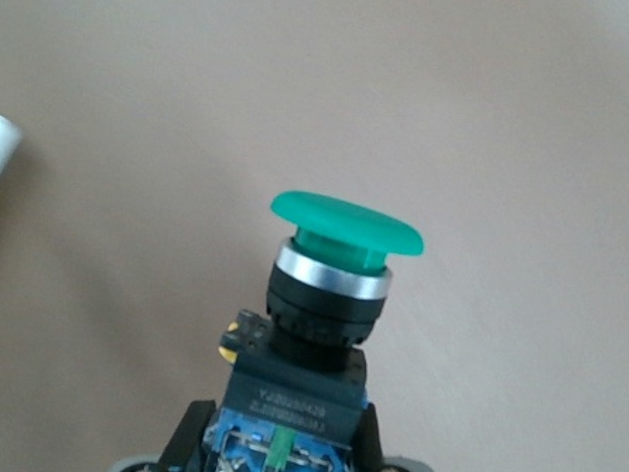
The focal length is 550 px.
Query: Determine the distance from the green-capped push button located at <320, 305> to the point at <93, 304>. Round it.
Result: Going straight from the green-capped push button located at <320, 305> to the point at <93, 304> covers 25cm.
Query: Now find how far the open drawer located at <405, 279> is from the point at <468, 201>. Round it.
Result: I don't see the open drawer anywhere in the frame.
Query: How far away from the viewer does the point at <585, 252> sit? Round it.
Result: Looking through the camera, the point at <585, 252> is about 33cm away.
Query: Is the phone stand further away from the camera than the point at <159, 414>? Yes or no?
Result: I don't see a phone stand.
